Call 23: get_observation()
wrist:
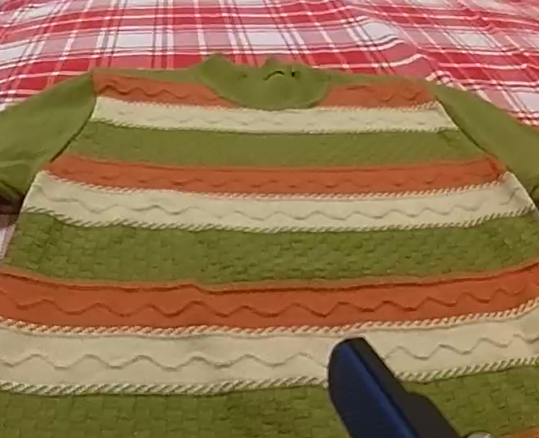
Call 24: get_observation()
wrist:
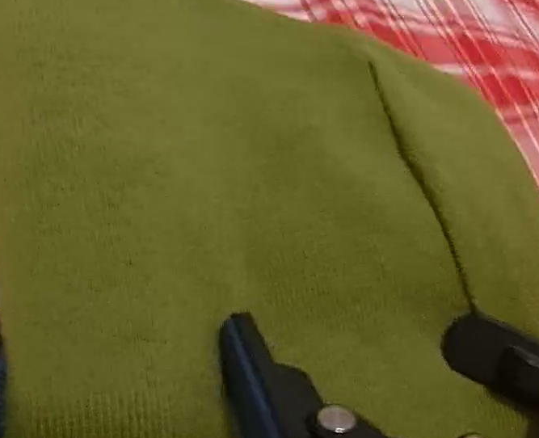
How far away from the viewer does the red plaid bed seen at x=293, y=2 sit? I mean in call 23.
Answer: 0.671 meters.
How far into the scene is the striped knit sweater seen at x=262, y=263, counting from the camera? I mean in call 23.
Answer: 0.301 meters.
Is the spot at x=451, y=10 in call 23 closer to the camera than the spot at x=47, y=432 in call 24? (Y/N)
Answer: N.
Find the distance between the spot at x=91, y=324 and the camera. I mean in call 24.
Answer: 0.104 meters.
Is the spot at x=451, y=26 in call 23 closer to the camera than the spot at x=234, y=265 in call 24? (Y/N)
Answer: N.
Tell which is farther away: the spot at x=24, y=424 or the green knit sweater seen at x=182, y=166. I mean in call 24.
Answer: The green knit sweater seen at x=182, y=166.
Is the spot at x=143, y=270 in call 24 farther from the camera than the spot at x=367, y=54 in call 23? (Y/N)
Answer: N.
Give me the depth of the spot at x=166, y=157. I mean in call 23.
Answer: 0.374 meters.
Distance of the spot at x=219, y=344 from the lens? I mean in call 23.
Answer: 0.259 meters.
